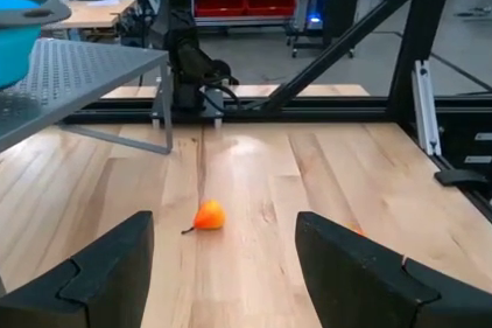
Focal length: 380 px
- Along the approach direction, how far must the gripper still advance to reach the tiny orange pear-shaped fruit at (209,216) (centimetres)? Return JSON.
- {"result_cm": 28.0}
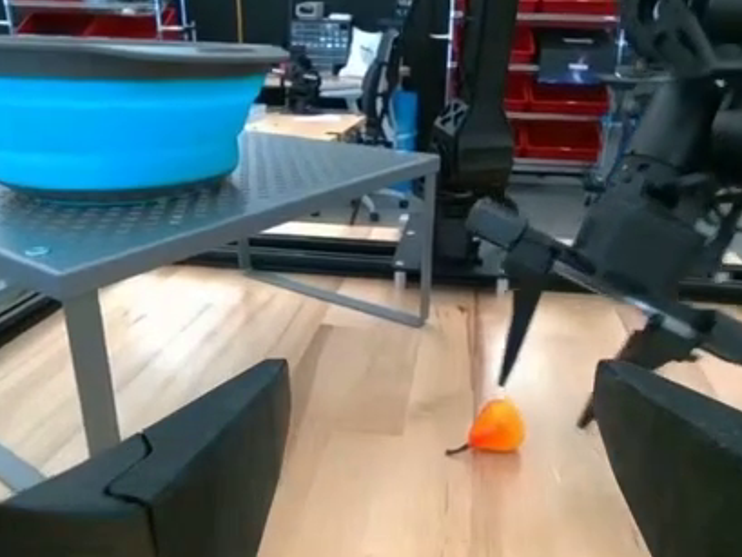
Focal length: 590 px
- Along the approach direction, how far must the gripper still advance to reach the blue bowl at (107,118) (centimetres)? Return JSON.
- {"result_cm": 19.3}
